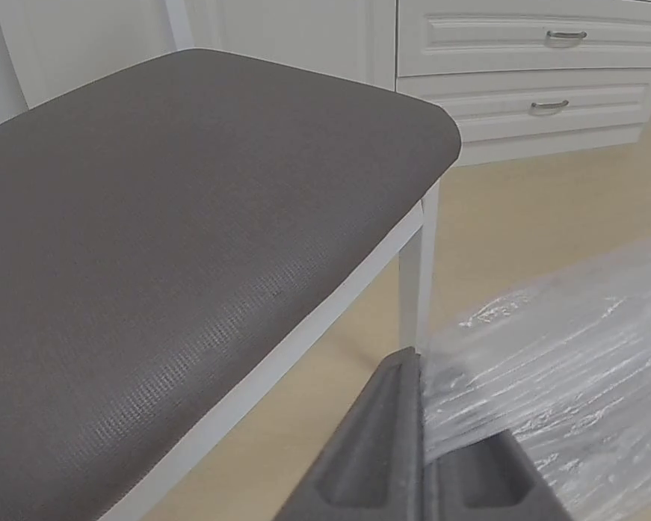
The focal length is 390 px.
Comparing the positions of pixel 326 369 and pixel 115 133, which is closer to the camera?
pixel 115 133

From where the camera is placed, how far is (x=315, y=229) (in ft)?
0.607

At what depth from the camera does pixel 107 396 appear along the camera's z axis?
0.440ft

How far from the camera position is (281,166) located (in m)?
0.224

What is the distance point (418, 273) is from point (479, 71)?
0.594 meters

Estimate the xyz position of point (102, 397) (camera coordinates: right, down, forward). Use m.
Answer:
(-0.080, 0.051, 0.134)

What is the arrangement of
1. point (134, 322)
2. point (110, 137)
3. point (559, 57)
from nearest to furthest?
point (134, 322) < point (110, 137) < point (559, 57)

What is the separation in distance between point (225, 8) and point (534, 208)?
76.7 centimetres

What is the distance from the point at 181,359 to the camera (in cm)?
14.5

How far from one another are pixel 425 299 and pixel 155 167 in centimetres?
28.1

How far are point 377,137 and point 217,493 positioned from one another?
50.7 centimetres

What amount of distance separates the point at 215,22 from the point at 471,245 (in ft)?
2.145

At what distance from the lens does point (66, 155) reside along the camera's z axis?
0.849ft

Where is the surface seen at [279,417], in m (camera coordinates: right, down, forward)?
(-0.071, 0.226, 0.569)

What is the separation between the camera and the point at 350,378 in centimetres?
59.6

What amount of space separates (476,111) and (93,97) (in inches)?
29.94

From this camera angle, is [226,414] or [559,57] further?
[559,57]

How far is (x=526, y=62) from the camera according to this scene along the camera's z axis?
0.696m

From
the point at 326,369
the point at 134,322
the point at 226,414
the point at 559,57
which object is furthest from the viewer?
the point at 559,57

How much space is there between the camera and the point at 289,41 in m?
0.659

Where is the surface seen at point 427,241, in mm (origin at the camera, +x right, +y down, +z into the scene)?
(89, -15, 334)

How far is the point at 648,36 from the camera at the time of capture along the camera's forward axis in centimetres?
63.1

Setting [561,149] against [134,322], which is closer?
[134,322]
